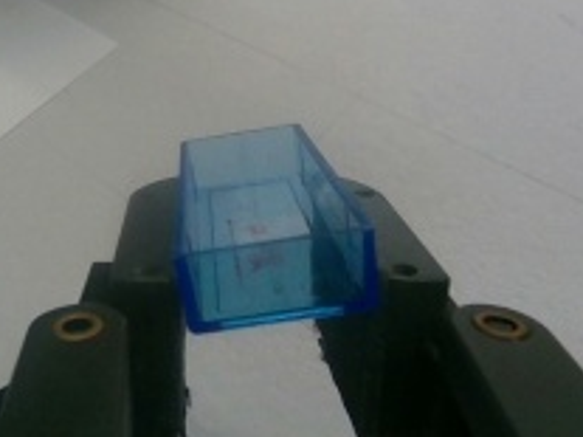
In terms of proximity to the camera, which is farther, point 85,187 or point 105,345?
point 85,187

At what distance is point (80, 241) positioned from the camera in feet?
0.70

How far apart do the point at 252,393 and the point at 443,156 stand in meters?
0.11

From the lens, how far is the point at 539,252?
0.687 ft

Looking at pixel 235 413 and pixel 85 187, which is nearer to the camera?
pixel 235 413

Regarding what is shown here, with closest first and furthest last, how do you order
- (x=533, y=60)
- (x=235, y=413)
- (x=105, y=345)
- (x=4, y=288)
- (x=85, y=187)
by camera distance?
(x=105, y=345), (x=235, y=413), (x=4, y=288), (x=85, y=187), (x=533, y=60)

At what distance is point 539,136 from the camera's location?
0.24m

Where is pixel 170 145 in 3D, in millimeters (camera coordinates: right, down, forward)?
(-48, -29, 237)

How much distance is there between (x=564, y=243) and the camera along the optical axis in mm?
211

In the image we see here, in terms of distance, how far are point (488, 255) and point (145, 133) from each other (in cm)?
13.3

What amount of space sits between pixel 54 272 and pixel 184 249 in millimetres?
147

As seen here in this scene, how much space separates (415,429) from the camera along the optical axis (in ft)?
0.27

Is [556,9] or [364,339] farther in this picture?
[556,9]

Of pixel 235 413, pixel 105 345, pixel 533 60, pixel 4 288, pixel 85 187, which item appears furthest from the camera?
pixel 533 60

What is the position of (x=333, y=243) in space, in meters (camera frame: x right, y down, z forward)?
(0.005, 0.003, 0.081)

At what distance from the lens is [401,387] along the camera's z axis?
0.08m

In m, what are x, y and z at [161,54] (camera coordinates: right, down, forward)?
(-0.058, -0.073, 0.265)

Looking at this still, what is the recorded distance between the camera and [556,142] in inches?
9.22

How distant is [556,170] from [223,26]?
14.8 cm

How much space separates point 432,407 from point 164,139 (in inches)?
7.11

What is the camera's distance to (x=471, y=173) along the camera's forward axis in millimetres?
227

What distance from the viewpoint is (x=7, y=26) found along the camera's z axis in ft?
0.92

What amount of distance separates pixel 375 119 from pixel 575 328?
98mm
